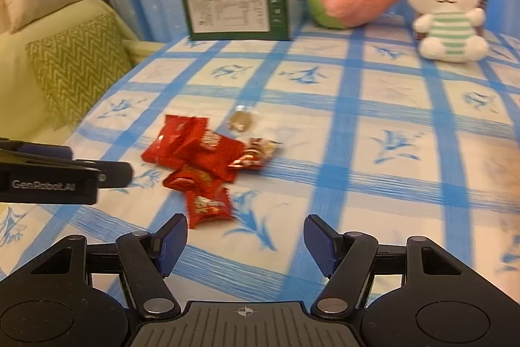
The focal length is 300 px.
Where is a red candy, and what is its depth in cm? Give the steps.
Pixel: (202, 208)
Edges: (187, 210), (230, 203)
Size in the image = √((230 - 187)² + (210 - 203)²) = 44 px
Real size ≈ 3.5 cm
Depth = focal length · real size / size in the image = 300 · 3.5 / 44 = 23.9 cm
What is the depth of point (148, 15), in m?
1.212
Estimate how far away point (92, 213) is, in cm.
25.9
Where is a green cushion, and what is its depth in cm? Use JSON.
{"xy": [79, 61], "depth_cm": 97.5}
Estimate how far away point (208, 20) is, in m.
0.515
